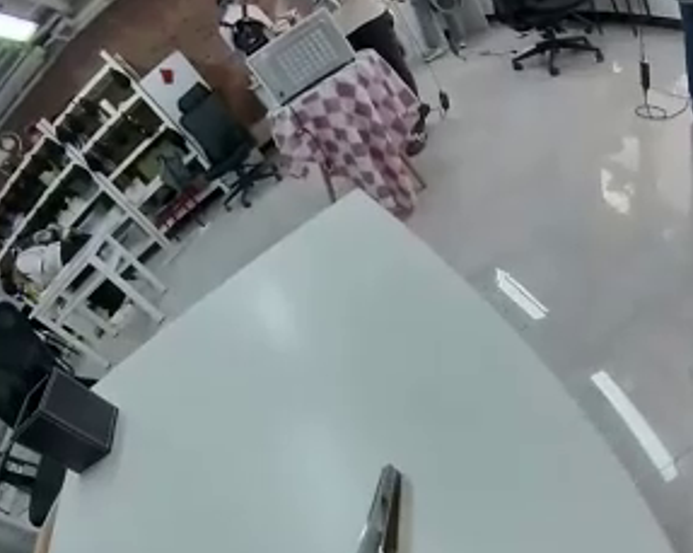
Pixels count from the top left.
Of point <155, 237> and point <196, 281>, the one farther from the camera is point <155, 237>.
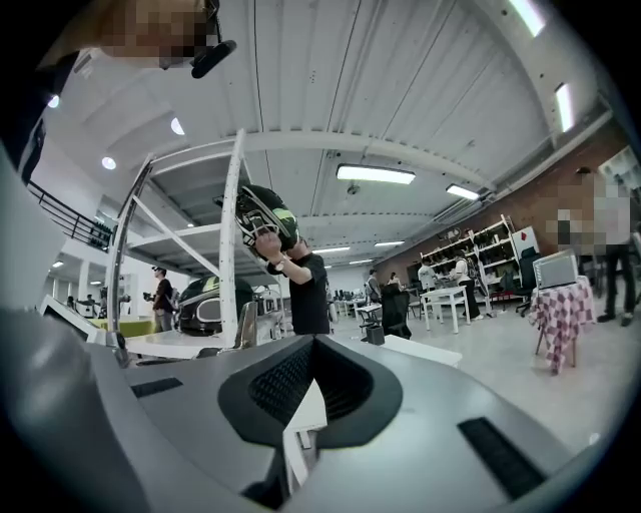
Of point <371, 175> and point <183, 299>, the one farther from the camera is point <371, 175>.
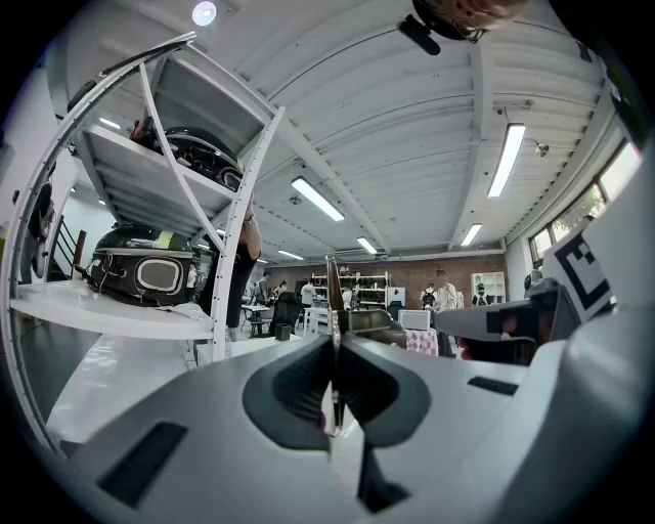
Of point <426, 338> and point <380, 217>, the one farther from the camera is point <380, 217>.
